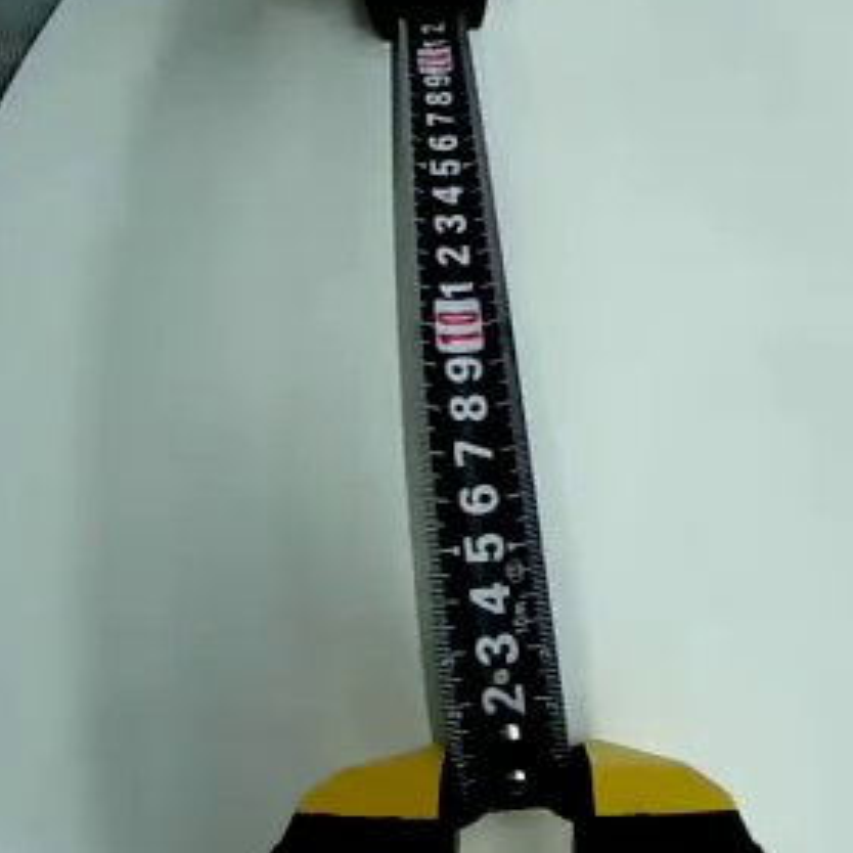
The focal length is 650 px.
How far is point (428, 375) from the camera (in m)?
0.14
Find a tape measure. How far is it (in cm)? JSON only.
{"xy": [483, 563], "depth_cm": 12.2}
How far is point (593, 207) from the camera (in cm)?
16.8
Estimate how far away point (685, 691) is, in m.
0.13
